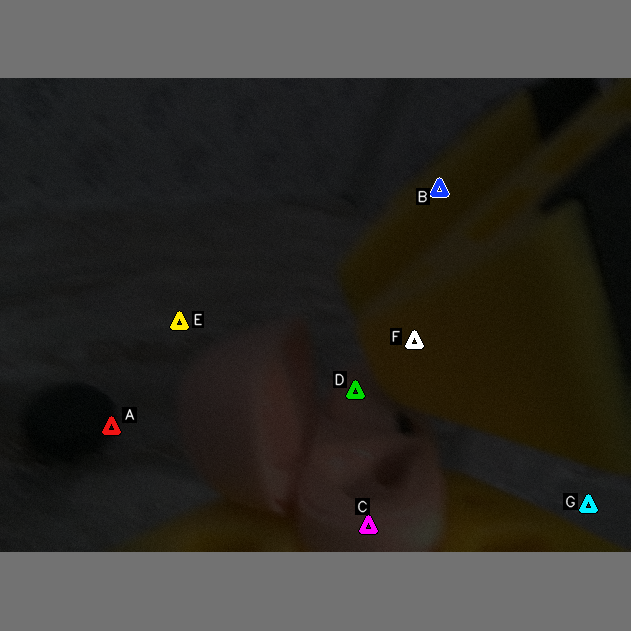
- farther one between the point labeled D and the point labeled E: point labeled E
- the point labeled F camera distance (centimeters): 7.2
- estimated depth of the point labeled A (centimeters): 32.7
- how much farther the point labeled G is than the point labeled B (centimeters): 30.6
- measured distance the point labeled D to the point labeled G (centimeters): 42.7
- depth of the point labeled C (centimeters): 6.3
